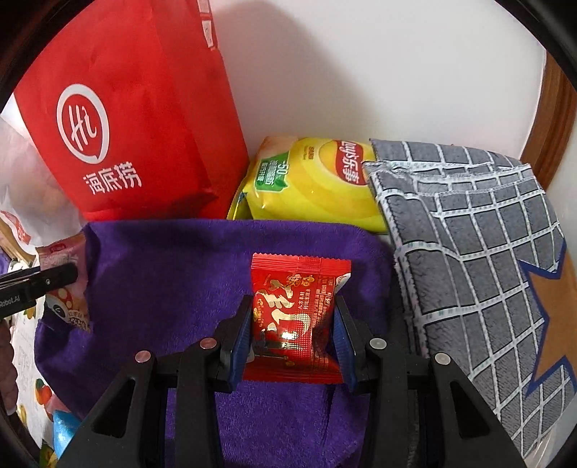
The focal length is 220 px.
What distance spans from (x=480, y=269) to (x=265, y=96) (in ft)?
0.896

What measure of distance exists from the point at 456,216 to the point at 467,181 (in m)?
0.044

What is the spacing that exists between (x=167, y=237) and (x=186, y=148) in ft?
0.316

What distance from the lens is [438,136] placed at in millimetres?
224

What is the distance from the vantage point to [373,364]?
67 mm

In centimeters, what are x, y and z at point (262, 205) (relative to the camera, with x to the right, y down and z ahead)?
(-2.5, -3.3, 18.2)

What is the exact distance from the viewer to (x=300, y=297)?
10.2cm

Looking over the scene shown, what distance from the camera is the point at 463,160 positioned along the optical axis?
16.6cm

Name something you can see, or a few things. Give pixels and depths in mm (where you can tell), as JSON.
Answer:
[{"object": "grey checked cloth", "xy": [486, 252]}, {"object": "yellow chip bag", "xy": [314, 179], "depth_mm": 185}, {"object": "small red snack packet", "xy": [295, 316], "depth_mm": 98}, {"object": "pink packet", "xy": [65, 259]}]

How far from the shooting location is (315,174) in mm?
187

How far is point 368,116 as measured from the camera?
0.219m

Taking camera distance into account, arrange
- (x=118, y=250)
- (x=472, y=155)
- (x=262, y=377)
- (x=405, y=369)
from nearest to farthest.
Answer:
(x=405, y=369)
(x=262, y=377)
(x=472, y=155)
(x=118, y=250)

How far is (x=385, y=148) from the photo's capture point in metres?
0.183

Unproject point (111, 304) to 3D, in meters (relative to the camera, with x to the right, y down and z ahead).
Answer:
(-0.188, 0.062, 0.167)

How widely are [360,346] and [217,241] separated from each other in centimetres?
14.7

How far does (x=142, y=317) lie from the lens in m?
0.160

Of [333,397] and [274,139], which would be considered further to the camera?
[274,139]

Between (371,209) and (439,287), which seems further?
(371,209)
